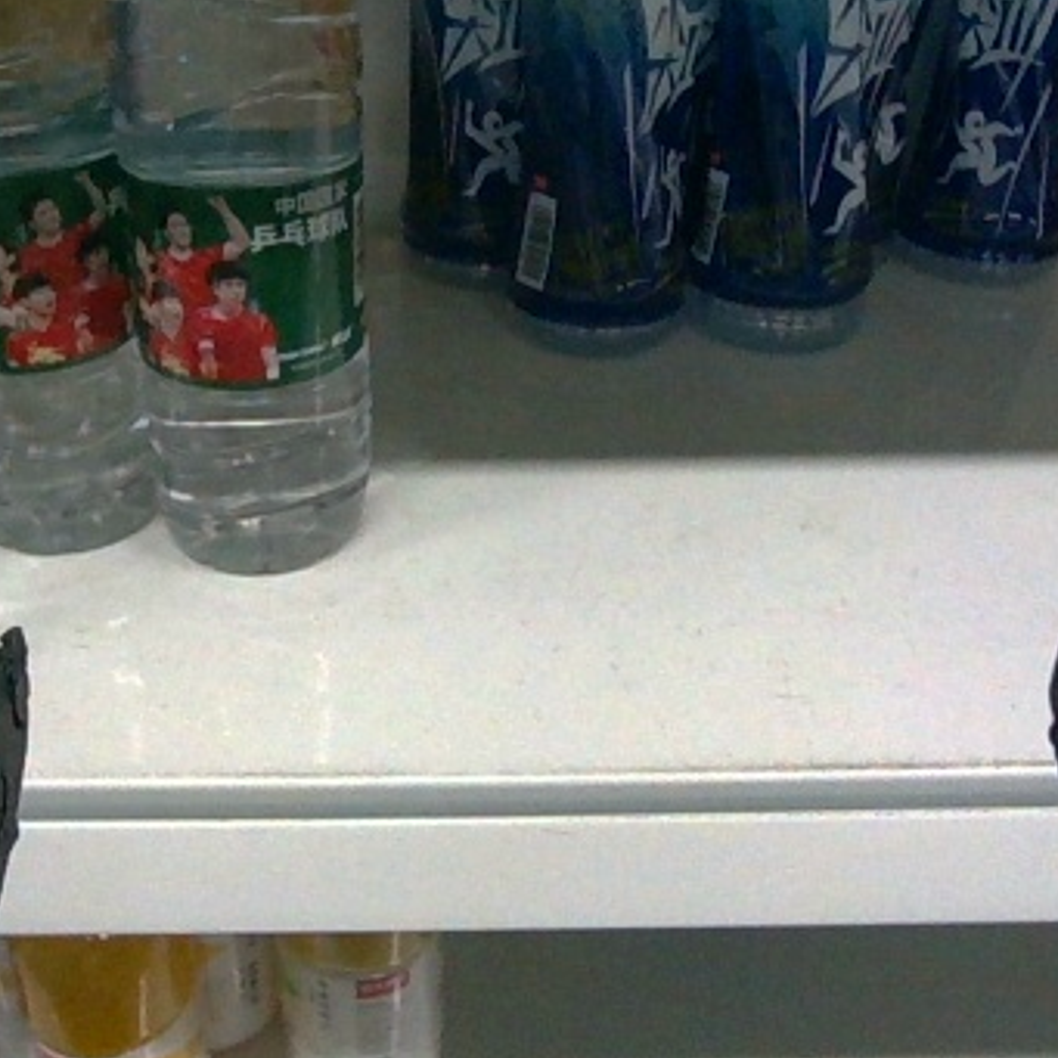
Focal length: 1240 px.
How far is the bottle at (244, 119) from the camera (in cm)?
30.2
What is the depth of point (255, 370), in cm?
31.7
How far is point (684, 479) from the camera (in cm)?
39.9
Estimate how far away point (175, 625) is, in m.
0.337
